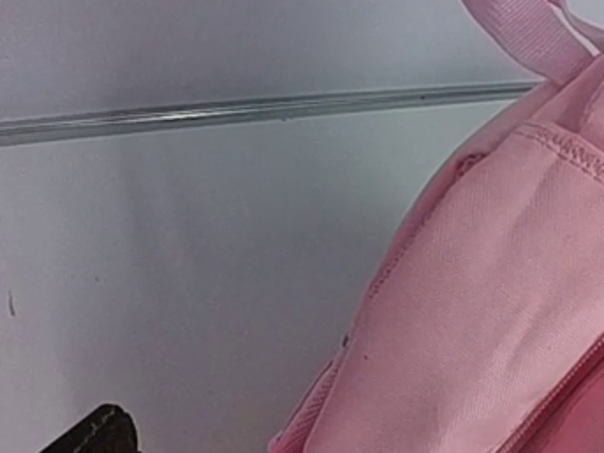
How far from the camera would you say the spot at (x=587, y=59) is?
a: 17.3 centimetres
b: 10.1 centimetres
a
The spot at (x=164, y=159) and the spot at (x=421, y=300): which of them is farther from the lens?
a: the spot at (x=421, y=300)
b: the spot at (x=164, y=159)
b
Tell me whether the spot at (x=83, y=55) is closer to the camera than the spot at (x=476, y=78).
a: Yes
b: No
a
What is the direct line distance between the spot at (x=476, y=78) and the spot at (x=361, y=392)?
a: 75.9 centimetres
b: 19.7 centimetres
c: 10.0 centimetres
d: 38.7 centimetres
a
